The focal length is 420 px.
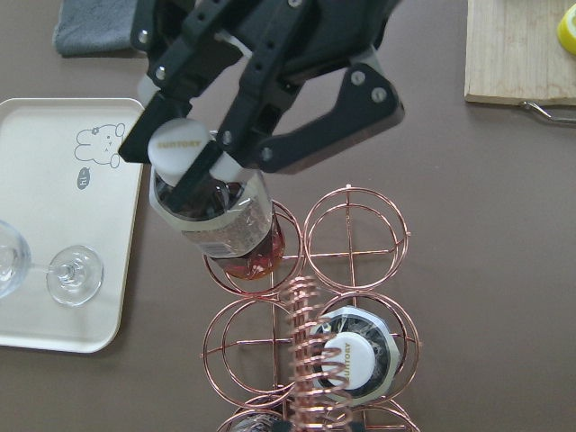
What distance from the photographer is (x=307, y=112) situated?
50.4 cm

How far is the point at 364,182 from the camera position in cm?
47.7

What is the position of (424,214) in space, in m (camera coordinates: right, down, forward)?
(0.149, -0.004, 0.461)

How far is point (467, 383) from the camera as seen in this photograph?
1.373ft

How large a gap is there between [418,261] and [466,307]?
66mm

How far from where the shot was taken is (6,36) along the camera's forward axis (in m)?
0.58

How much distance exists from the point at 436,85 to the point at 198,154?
0.39 m

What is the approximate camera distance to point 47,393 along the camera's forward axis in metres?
0.47

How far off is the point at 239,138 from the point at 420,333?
34.6 cm

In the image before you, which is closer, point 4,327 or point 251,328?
point 251,328

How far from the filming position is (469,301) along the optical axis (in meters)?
0.44

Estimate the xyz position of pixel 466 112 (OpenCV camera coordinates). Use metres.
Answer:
(0.205, -0.121, 0.481)

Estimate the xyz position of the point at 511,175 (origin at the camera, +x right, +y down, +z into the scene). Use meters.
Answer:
(0.245, -0.047, 0.459)

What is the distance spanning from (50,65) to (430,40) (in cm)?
49.6

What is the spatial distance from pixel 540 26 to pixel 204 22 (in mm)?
468

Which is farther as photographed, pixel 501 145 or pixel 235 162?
pixel 501 145

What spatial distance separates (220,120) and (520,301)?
0.39 m

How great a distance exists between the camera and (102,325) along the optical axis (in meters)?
0.47

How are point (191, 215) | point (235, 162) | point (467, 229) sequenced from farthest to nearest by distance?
point (467, 229)
point (191, 215)
point (235, 162)

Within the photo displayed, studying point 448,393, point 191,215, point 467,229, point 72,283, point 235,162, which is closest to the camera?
point 235,162

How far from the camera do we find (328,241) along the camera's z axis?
1.530 ft

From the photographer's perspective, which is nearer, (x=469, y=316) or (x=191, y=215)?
(x=191, y=215)

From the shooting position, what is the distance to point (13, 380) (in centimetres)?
47.2
